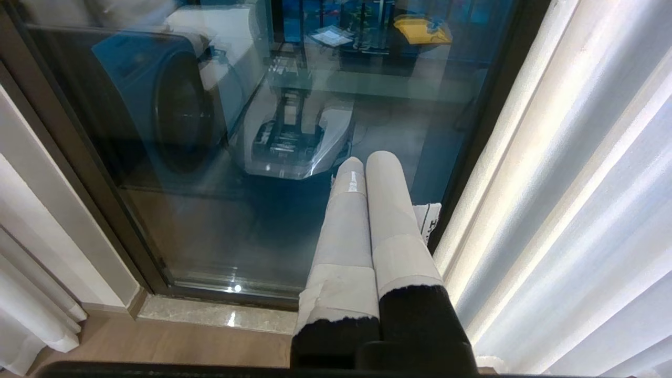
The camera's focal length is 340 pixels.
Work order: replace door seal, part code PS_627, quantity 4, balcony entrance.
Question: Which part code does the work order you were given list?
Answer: PS_627

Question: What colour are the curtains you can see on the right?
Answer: The curtains on the right are white.

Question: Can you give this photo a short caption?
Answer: A gripper with two wrapped fingers reaches towards a dark-framed glass door between curtains.

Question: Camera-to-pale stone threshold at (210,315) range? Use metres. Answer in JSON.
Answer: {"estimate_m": 1.24}

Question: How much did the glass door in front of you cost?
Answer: I can't tell its price from a photo.

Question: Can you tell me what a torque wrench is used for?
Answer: It tightens a bolt or nut to a set amount of turning force.

